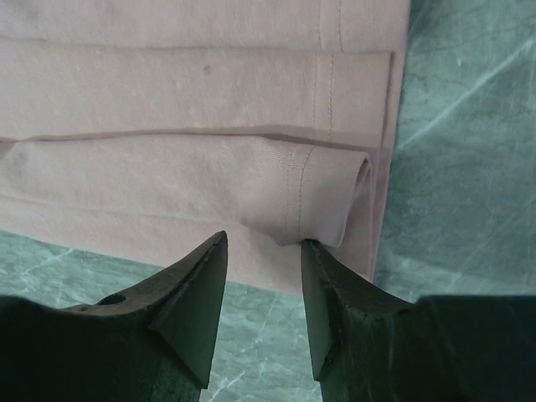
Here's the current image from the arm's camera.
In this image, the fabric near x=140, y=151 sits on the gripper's left.
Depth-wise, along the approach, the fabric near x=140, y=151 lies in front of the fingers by 4.1 centimetres.
